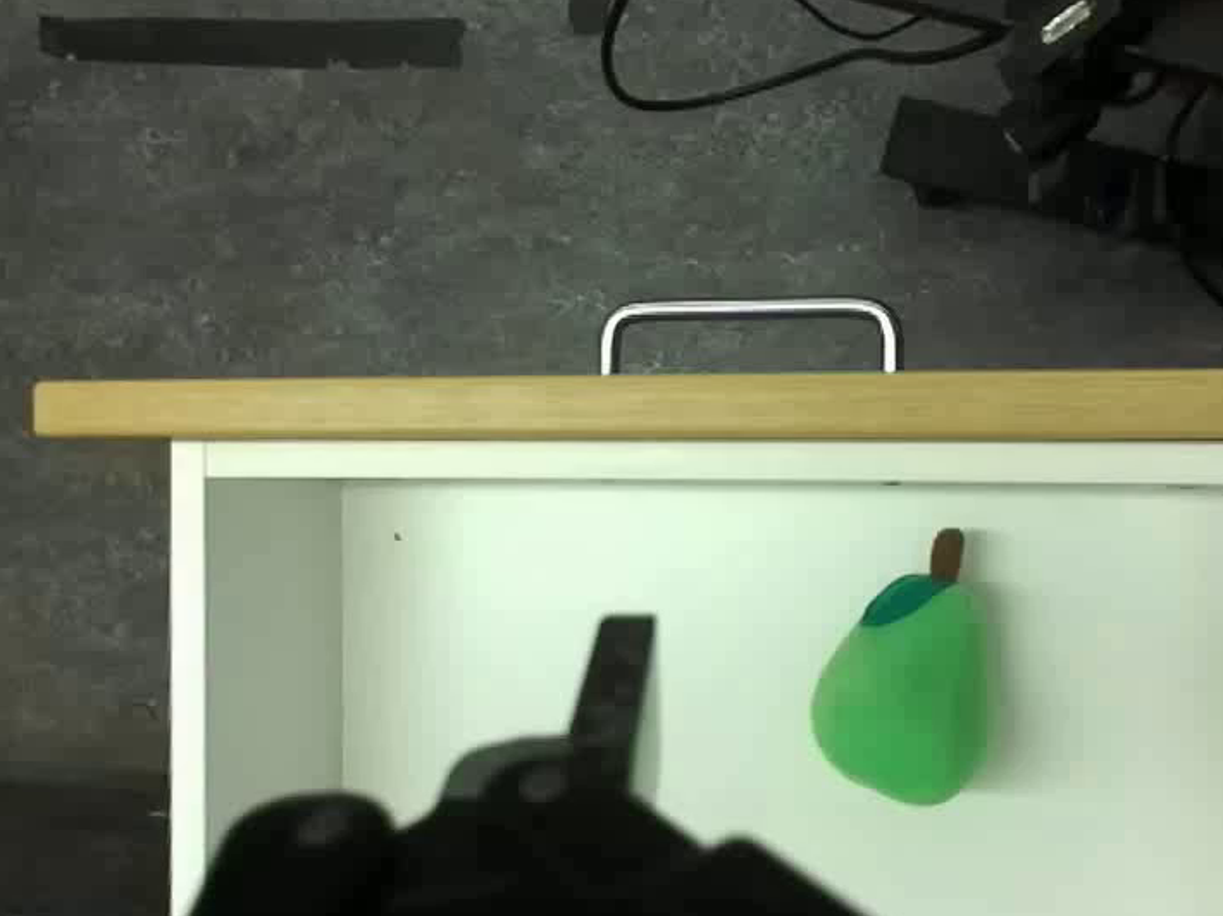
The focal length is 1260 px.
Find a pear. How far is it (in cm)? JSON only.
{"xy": [908, 698], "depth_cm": 39.5}
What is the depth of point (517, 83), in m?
1.266
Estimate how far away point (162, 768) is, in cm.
137.4
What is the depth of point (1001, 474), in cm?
38.6
